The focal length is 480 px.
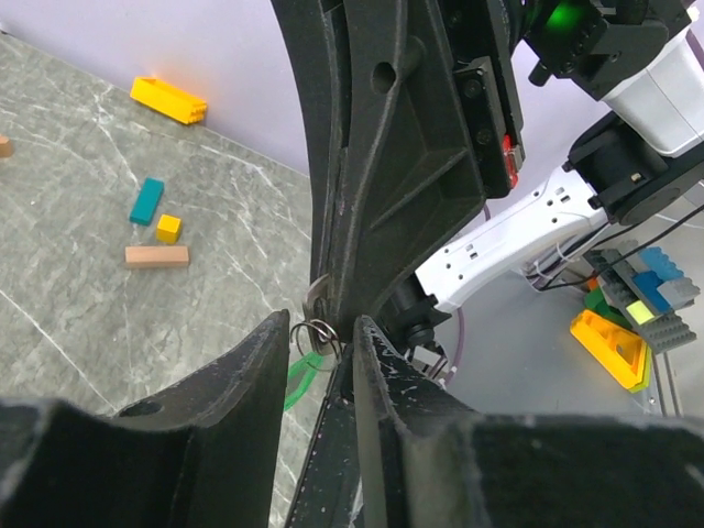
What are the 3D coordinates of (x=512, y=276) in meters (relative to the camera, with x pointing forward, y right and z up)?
(0.839, 0.280, -0.022)

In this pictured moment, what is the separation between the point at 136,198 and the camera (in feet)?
2.121

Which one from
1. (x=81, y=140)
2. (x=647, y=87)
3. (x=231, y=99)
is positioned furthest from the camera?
(x=231, y=99)

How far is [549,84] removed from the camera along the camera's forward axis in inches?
24.80

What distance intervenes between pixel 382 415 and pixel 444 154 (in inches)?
4.62

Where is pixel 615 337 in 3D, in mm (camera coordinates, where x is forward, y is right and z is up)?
(803, 442, -123)

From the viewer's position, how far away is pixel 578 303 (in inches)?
33.94

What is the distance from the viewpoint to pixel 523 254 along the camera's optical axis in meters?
0.495

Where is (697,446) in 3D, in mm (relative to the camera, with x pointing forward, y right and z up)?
(33, 24, -13)

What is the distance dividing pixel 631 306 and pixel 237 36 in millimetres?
726

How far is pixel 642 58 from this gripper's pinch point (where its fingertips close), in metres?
0.227

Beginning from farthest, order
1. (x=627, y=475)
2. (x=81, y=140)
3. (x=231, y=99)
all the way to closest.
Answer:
(x=231, y=99), (x=81, y=140), (x=627, y=475)

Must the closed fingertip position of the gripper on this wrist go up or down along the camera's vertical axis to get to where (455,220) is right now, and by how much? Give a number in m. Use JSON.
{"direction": "up", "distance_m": 0.034}

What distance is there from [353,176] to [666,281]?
76.0 centimetres

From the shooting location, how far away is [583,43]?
0.768 feet

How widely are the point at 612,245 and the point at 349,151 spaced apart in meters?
0.765

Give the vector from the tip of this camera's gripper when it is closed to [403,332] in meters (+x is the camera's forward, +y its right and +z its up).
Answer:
(0.400, 0.068, -0.061)

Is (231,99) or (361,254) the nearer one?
(361,254)

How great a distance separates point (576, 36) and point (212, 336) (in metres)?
0.485

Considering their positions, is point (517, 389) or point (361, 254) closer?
point (361, 254)

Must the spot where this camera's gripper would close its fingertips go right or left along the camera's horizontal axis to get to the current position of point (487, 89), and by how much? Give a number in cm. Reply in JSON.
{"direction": "right", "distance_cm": 5.5}

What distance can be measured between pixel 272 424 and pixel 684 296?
0.813 m

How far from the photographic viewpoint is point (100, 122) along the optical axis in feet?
2.304

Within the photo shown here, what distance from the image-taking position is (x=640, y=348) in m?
0.799

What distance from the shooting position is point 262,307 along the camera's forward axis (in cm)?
62.4

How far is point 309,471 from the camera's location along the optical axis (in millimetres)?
526
